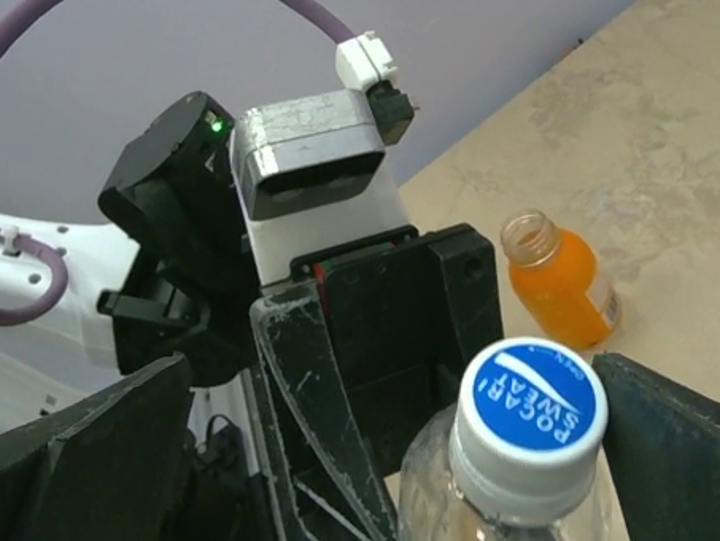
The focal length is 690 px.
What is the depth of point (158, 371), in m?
0.12
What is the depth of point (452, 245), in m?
0.25
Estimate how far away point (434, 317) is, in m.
0.26
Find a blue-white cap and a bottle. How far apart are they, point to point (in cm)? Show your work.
Blue-white cap: pixel (530, 417), depth: about 12.8 cm
Bottle: pixel (563, 288), depth: about 48.3 cm
Gap across the image: about 9.3 cm
Depth gap = 48.3 - 12.8 = 35.5 cm
Straight-line distance = sqrt(gap across the image^2 + depth gap^2) = sqrt(9.3^2 + 35.5^2) = 36.7 cm
